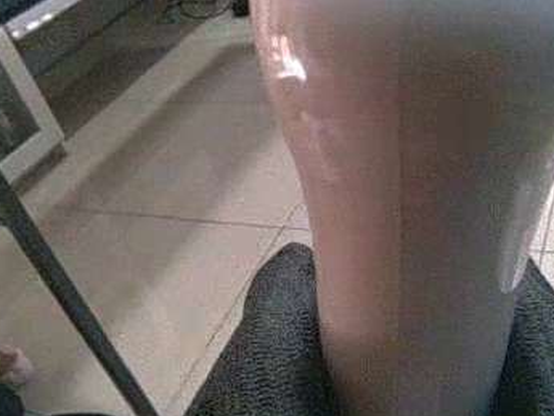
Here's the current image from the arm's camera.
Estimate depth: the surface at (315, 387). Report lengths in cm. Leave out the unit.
6.4
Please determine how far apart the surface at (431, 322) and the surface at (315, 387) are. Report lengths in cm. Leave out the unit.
1.5
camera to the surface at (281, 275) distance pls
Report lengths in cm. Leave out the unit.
7.9
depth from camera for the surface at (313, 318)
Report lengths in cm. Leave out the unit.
7.1
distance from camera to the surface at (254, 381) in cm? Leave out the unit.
6.4
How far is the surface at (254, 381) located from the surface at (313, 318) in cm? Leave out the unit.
1.0
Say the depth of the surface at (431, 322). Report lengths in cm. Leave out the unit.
5.7
